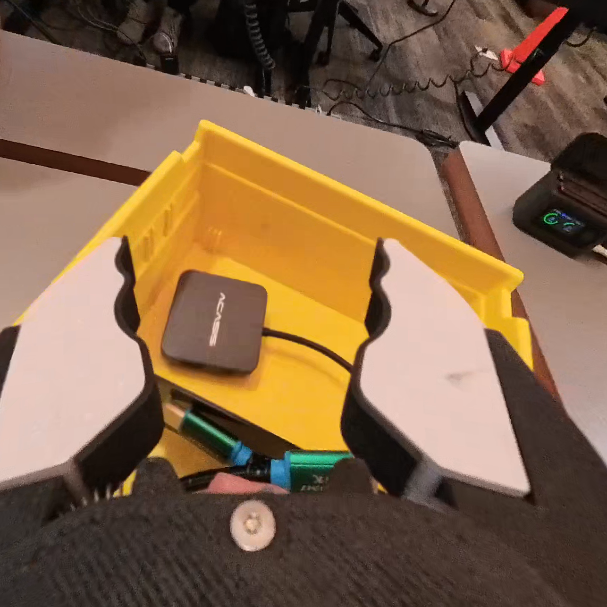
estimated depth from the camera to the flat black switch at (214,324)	9.6 in
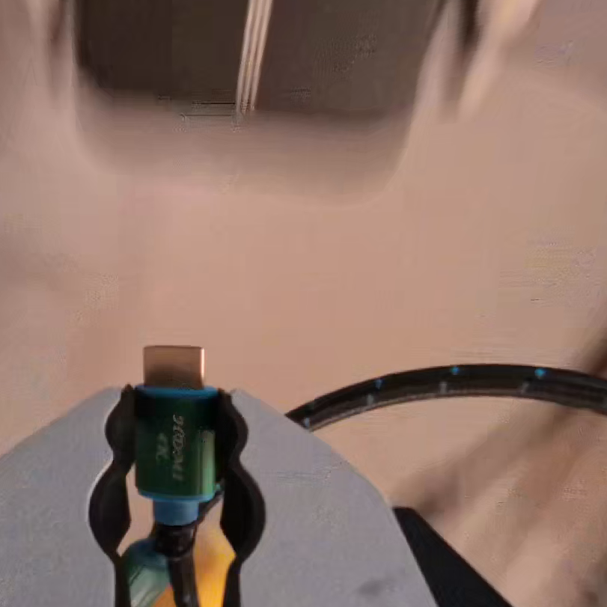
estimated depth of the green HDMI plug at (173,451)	4.9 in
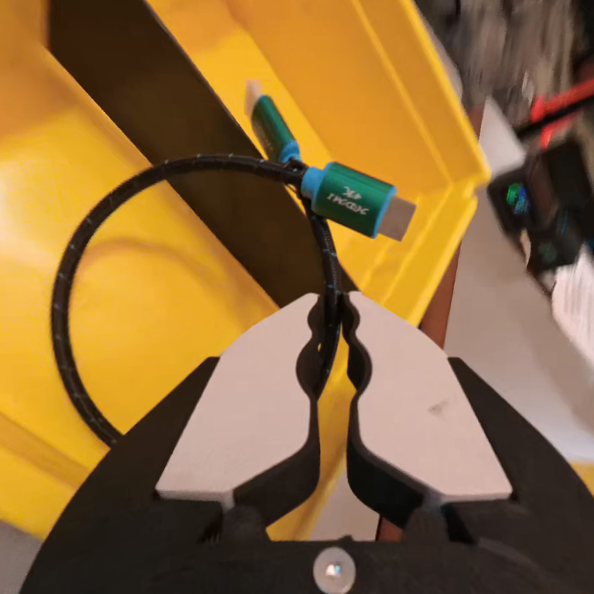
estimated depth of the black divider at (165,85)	6.6 in
